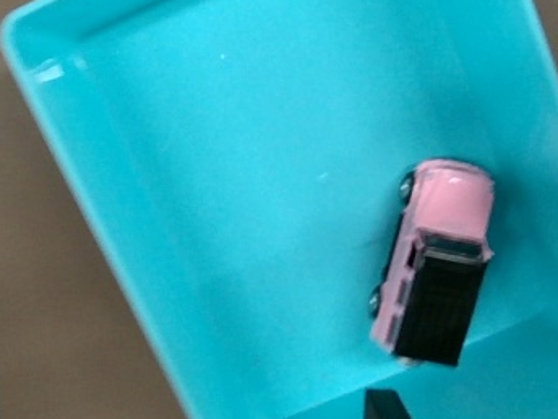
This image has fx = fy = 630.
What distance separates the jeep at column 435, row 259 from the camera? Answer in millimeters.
387 millimeters
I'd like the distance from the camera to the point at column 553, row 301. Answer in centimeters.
43.3 centimeters
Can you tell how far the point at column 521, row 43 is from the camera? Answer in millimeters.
320 millimeters
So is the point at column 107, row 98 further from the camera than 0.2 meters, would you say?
yes
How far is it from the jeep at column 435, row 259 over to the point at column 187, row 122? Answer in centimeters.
17.6 centimeters
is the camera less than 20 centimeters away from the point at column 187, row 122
no
